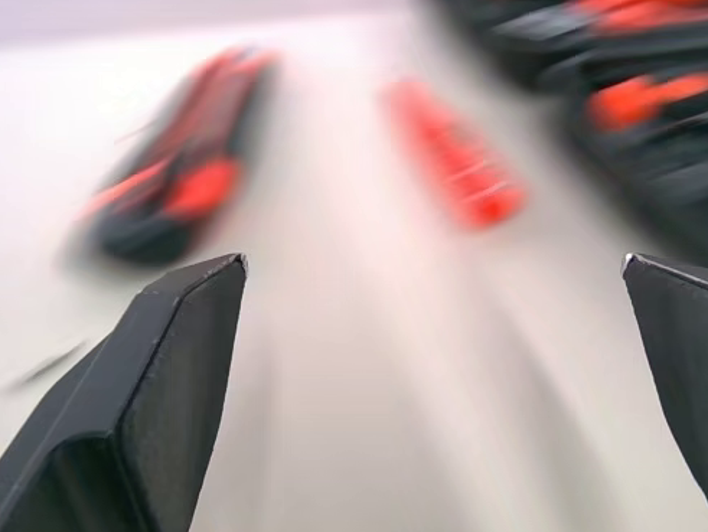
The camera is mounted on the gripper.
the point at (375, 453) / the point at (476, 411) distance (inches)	1.1
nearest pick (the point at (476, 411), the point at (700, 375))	point at (700, 375)
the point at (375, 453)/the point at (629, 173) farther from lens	point at (629, 173)
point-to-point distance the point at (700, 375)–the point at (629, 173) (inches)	4.9
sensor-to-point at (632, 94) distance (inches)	8.8
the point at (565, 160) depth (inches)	8.8
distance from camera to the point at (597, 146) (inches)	7.7
